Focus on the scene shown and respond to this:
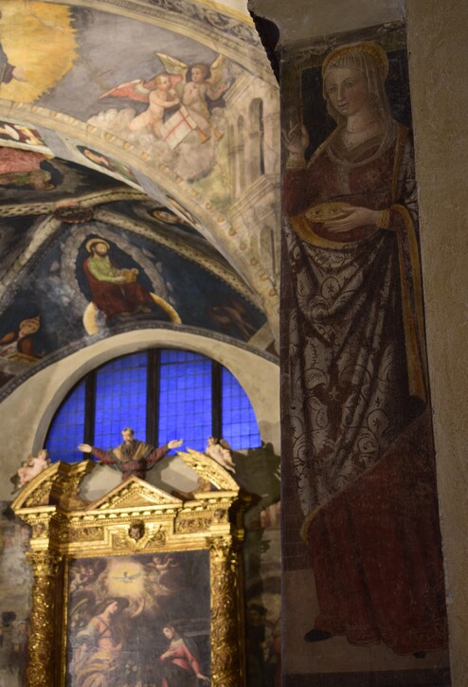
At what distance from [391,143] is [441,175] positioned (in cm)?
169

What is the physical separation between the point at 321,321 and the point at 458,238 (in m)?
1.52

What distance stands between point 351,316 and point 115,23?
6167 mm

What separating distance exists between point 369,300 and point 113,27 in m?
6.17

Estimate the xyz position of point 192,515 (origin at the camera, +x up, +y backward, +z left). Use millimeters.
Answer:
(-2270, -13094, 543)

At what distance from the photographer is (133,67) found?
33.6ft

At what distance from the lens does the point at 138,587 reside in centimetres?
1314

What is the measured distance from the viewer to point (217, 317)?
1368cm

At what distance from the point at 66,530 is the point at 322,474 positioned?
956 cm

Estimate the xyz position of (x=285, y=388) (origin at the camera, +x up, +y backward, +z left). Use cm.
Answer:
(-22, -491, -25)

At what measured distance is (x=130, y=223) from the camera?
508 inches

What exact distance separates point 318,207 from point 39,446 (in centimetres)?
1026

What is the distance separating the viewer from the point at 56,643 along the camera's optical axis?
1306cm

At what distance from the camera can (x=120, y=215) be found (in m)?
12.8

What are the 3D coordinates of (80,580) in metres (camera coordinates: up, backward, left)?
(-3.20, -13.44, 2.08)

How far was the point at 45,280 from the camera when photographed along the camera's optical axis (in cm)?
1393

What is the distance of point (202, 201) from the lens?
10094 mm

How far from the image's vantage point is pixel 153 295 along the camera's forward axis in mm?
13898

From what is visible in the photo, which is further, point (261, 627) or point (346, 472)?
point (261, 627)

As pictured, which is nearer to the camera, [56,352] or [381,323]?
[381,323]

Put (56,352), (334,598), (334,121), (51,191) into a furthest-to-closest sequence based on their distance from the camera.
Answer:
(56,352)
(51,191)
(334,121)
(334,598)

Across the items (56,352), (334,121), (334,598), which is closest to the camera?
(334,598)

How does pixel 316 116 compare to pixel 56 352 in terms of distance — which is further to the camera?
pixel 56 352
